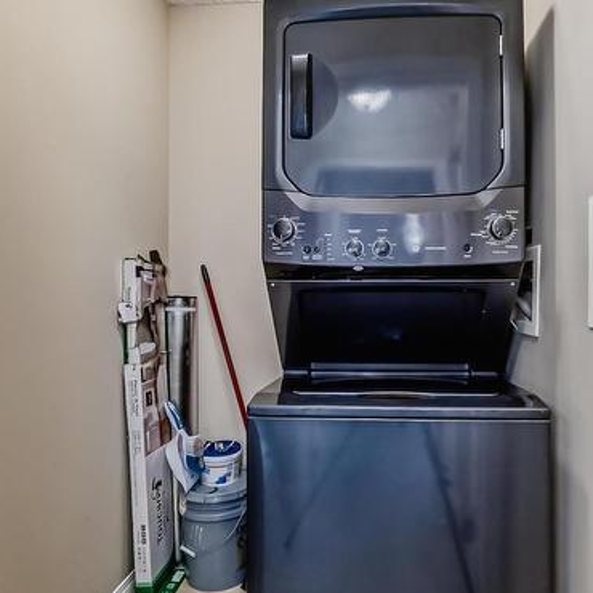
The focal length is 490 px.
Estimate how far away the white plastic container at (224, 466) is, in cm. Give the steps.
Opposite edges: (221, 439), (221, 487)
True size: about 19.7 cm
Size in the image = 487 - 439 = 48 px
Depth = focal length * true size / size in the image = 490 * 19.7 / 48 = 201.1 cm
